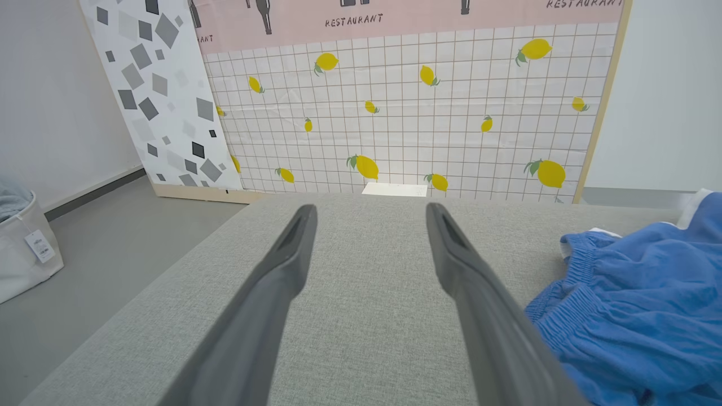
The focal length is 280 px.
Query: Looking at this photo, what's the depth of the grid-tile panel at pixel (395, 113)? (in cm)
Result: ~89.1 cm
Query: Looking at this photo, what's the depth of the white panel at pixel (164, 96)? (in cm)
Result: ~110.1 cm
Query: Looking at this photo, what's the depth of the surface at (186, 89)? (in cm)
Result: ~105.8 cm
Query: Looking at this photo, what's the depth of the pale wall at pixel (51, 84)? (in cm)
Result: ~124.6 cm
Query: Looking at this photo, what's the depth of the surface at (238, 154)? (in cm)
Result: ~114.4 cm
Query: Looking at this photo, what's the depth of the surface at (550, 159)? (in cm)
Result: ~82.3 cm
